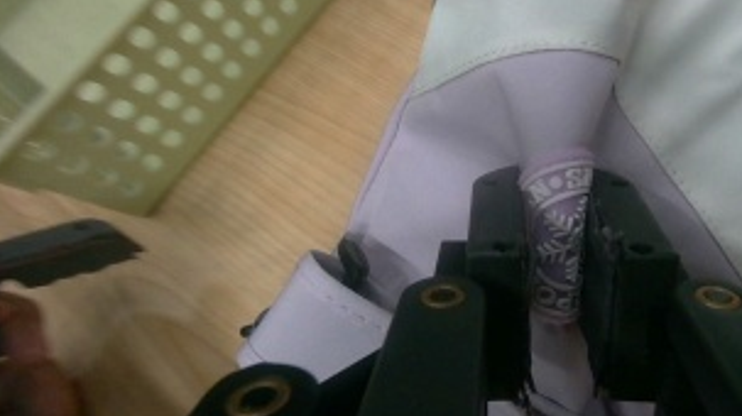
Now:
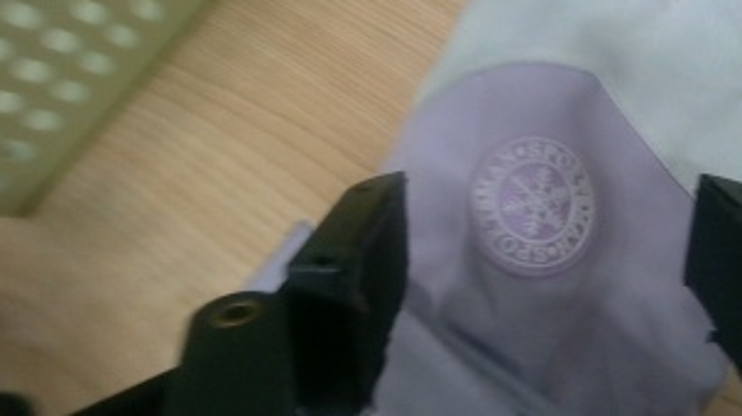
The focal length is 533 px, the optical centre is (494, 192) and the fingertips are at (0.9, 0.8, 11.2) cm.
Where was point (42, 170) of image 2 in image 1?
[168, 177]
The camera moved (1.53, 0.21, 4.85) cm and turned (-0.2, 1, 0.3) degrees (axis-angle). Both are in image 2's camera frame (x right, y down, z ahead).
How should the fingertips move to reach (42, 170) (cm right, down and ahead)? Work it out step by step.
In image 1: (168, 177)
Lens distortion: small
Without the rotation = (168, 177) rotated by (0.2, -1, -0.3) degrees = (155, 177)
Disparity in x = 155 - 42 = 113 px
Pixels from centre = 155 - 494 = -339 px
Depth = (focal length × move right - pixels from centre × move ahead) / disparity = (533 × 1.53 - (-339) × 4.85) / 113 = (815.49 - (-1644.15)) / 113 = 2459.64 / 113 = 21.8 cm
Right of the camera ≈ -18.7 cm
Down from the camera ≈ -0.9 cm
From the fingertips = (right, down, depth) - fingertips = (-18.7, -0.9, 21.8) - (0.9, 0.8, 11.2) = (-19.6, -1.7, 10.6) cm
Between the fingers? no
